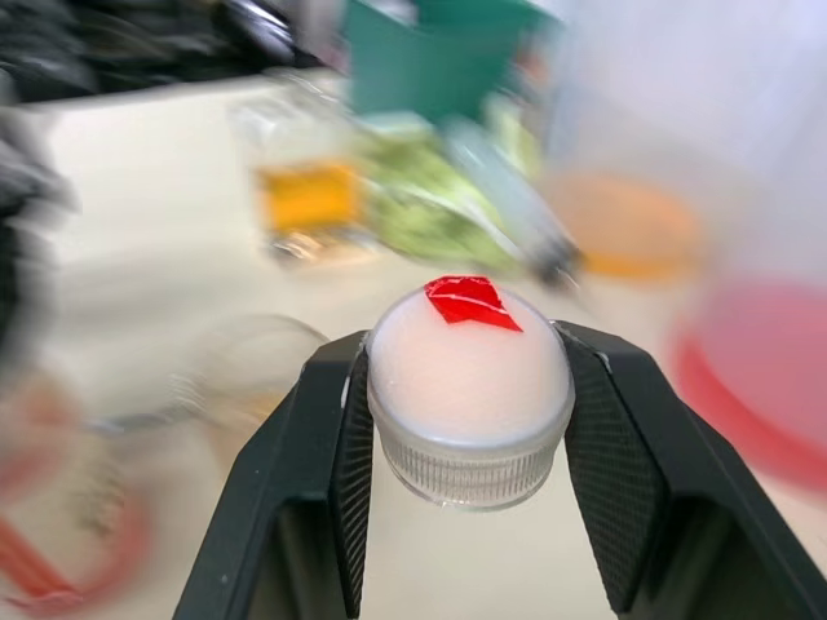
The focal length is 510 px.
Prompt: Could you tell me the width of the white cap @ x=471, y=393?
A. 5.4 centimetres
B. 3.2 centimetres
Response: B. 3.2 centimetres

